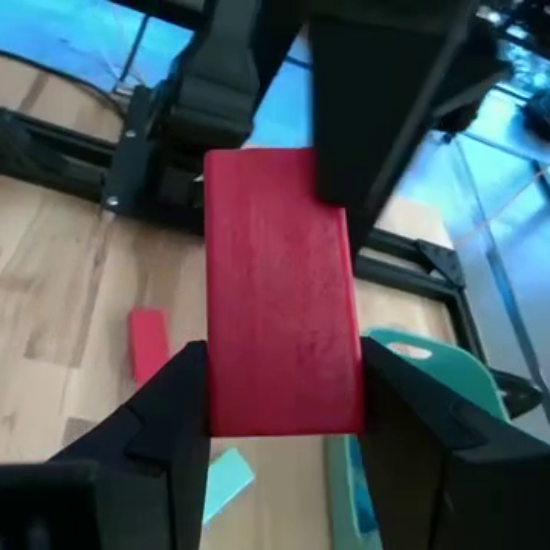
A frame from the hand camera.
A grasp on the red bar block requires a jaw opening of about 0.029 meters.
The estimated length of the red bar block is 0.059 meters.
